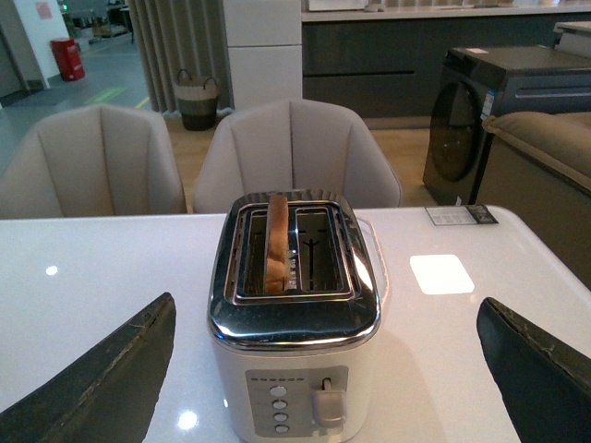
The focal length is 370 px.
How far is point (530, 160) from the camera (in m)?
1.407
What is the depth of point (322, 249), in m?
0.464
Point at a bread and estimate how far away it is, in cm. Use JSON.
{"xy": [276, 243], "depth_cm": 34.2}
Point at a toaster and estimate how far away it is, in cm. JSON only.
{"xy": [291, 324], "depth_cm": 29.1}
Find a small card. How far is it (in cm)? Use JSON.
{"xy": [460, 215], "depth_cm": 77.9}
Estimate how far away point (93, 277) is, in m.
0.636
